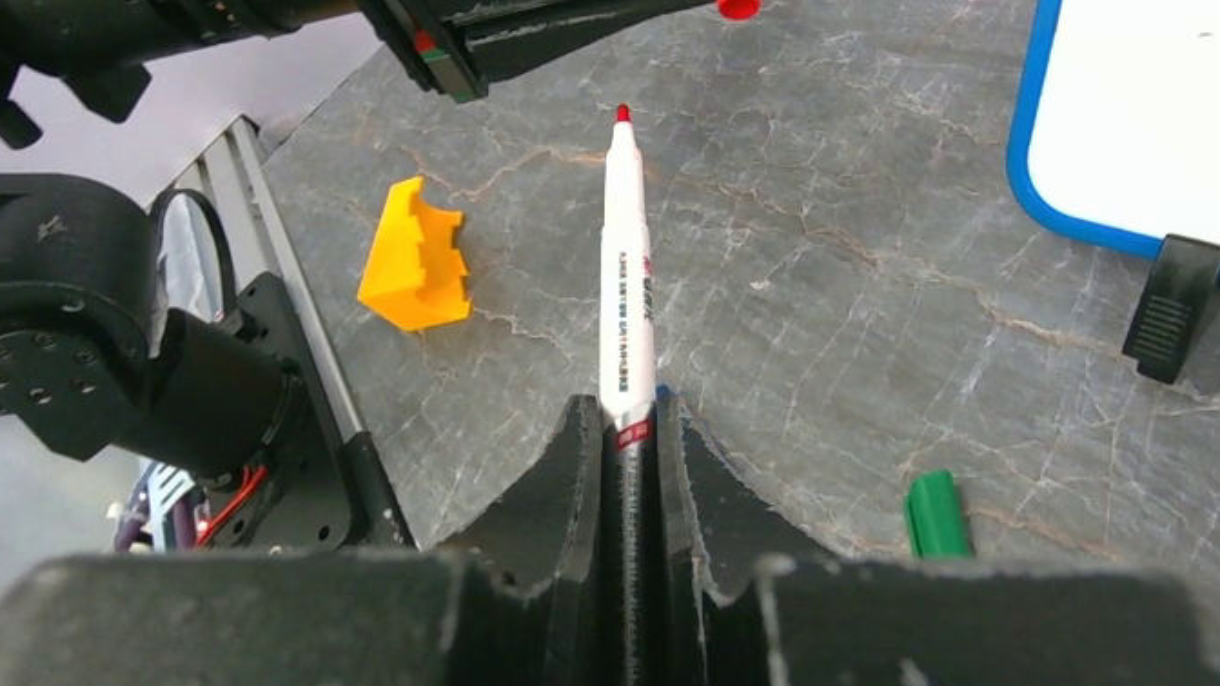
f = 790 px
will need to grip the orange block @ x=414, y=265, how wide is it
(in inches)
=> That'd be about 1.6 inches.
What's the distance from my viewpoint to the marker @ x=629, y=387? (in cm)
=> Approximately 14.0 centimeters.
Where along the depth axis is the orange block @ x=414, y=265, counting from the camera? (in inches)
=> 13.1 inches.
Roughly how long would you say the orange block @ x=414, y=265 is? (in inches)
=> Approximately 2.8 inches.
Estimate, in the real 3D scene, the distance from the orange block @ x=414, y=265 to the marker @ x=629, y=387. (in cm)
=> Just about 21.8 centimeters.
